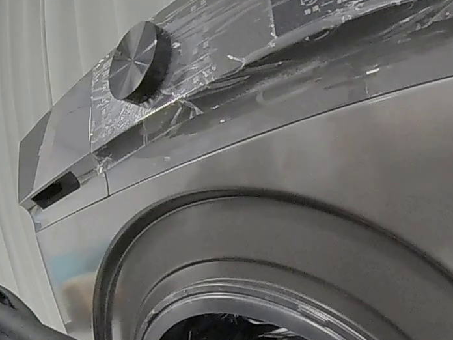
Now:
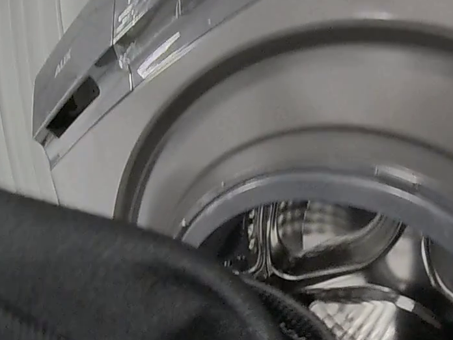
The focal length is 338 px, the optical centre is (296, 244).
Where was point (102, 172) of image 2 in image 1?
[83, 253]
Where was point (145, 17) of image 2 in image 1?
[117, 139]
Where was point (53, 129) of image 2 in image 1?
[38, 200]
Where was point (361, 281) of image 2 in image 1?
hidden
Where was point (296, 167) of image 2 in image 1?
[240, 290]
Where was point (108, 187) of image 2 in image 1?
[88, 268]
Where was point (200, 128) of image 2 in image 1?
[165, 240]
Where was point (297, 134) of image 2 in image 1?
[241, 263]
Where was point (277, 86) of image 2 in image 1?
[225, 224]
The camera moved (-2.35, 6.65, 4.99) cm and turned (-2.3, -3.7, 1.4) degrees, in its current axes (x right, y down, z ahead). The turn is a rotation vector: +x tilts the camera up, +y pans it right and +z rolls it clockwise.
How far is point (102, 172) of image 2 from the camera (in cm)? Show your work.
In image 1: (83, 253)
Lens distortion: too large to triangulate
Depth by eye ≈ 27.6 cm
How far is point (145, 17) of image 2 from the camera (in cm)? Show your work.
In image 1: (117, 139)
Lens distortion: too large to triangulate
Depth by eye ≈ 19.0 cm
